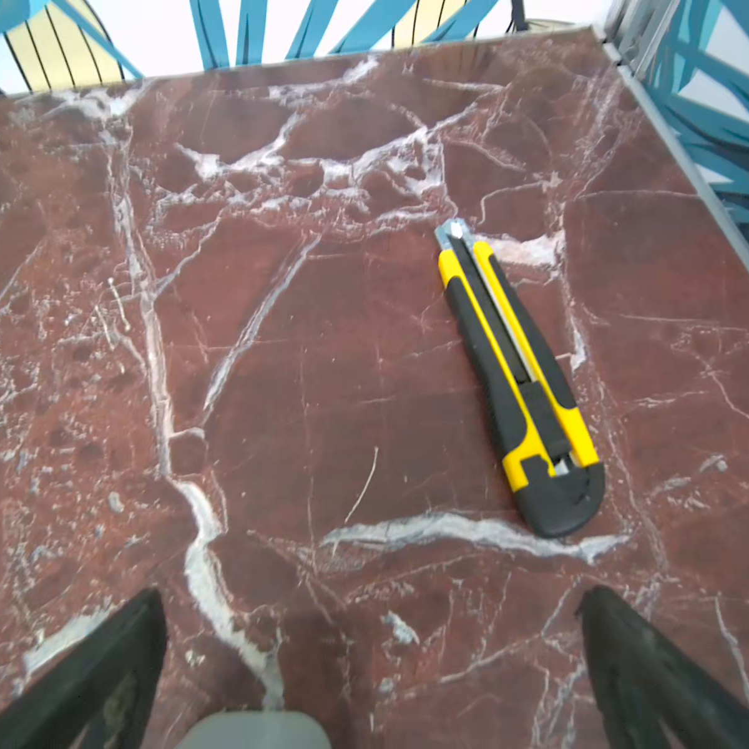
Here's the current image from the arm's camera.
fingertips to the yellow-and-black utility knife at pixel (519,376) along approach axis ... 11 cm
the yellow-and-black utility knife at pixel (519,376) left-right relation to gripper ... Right
